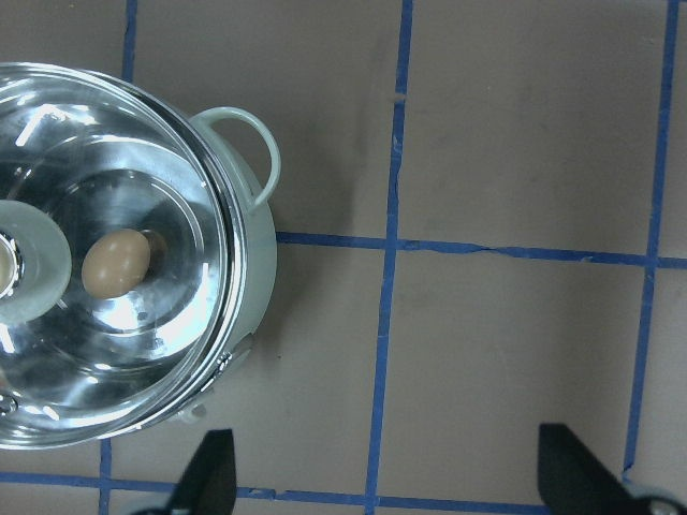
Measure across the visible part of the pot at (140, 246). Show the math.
True size ~ 21.6 cm
Opposite edges: (140, 89), (140, 428)
Size in the image = 428 - 89 = 339 px
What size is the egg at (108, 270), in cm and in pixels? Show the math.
True size ~ 5.8 cm
Opposite edges: (88, 291), (143, 236)
Size in the image = sqrt((143 - 88)**2 + (291 - 236)**2) = 78 px
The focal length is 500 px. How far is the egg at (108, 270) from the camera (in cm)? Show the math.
Depth = focal length * true size / size in the image = 500 * 5.8 / 78 = 37.2 cm
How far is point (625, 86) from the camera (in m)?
0.439
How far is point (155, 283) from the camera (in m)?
0.405
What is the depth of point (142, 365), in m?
0.379
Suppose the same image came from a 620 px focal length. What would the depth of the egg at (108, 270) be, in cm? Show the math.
Depth = focal length * true size / size in the image = 620 * 5.8 / 78 = 46.1 cm
